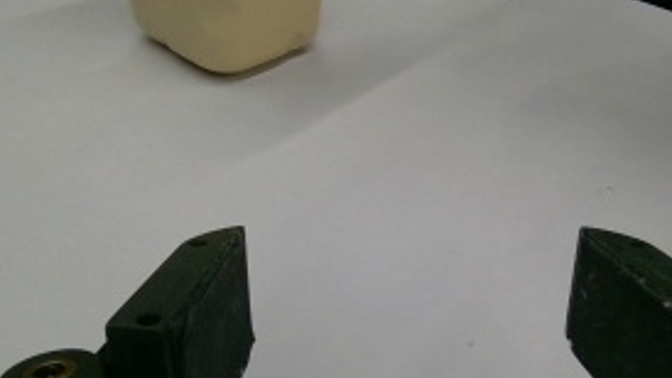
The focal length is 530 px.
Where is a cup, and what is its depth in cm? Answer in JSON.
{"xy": [226, 13], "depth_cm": 24.7}
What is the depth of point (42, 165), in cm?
21.4
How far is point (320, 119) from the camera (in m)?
0.264
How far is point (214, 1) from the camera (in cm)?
24.2
